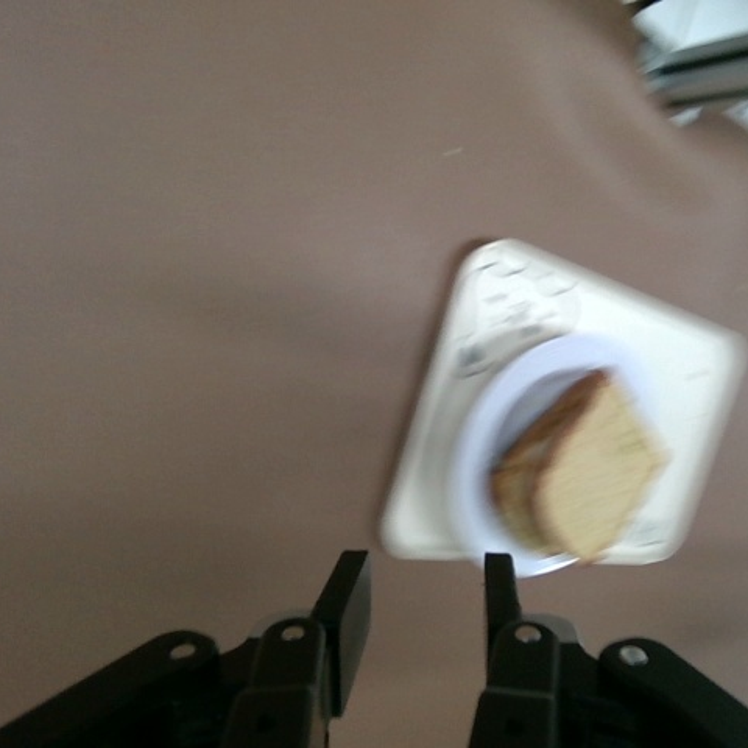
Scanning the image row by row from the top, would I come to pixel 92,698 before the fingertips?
Nope

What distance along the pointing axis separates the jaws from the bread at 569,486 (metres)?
0.327 metres

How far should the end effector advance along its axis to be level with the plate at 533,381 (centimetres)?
37.5 centimetres

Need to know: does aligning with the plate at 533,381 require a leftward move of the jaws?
Nope

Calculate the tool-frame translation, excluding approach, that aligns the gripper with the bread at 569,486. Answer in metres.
0.095 metres right / 0.053 metres down

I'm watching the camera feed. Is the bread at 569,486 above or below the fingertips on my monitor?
Above

